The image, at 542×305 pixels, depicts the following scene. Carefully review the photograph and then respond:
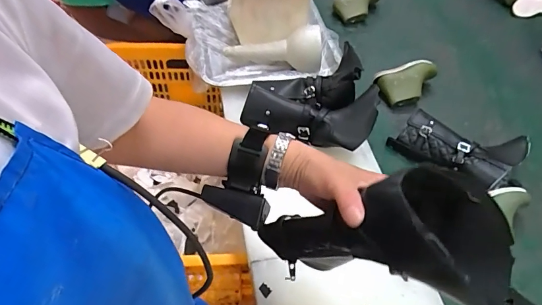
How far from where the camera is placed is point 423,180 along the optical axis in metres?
0.301

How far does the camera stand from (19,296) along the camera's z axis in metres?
0.145

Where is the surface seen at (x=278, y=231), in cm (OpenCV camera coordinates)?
(0.8, 8.1, 38.9)

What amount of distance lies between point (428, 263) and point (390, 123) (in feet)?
1.743

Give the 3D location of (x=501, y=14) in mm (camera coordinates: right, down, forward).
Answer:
(658, -394, 1086)

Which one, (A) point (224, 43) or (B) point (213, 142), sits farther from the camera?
(A) point (224, 43)

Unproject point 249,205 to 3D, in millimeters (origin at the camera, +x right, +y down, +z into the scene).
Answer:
(-22, 55, 397)

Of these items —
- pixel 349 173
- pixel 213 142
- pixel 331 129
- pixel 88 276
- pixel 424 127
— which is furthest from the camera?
pixel 424 127

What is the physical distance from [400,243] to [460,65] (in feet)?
2.466

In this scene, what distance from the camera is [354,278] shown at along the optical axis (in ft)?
1.721

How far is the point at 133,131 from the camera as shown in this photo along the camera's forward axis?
0.395 metres

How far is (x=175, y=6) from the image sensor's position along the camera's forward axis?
0.780 metres

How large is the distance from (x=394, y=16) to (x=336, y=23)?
5.72 inches

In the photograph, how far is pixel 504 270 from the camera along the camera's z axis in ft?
1.035

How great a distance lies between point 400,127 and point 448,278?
1.721 ft

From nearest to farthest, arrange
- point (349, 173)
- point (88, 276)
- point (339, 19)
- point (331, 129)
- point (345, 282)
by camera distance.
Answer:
1. point (88, 276)
2. point (349, 173)
3. point (345, 282)
4. point (331, 129)
5. point (339, 19)

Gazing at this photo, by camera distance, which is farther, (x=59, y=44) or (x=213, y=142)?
(x=213, y=142)

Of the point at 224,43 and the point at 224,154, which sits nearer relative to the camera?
the point at 224,154

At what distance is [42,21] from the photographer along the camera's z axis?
0.738 ft

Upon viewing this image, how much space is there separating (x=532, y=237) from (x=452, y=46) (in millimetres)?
474

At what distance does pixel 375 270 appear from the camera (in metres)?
0.533

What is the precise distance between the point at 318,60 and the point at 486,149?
1.146 ft

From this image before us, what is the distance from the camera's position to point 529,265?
1.994ft
